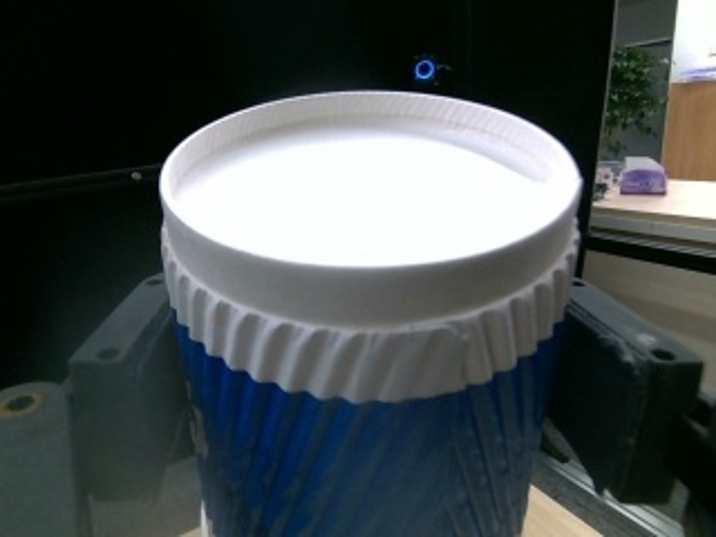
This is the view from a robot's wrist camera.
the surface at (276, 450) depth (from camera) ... 6.4 cm
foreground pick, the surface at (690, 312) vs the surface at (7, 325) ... the surface at (7, 325)
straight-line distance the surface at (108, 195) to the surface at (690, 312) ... 165.0 cm
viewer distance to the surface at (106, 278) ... 109.5 cm
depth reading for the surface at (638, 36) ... 455.7 cm
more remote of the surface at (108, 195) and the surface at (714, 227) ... the surface at (714, 227)
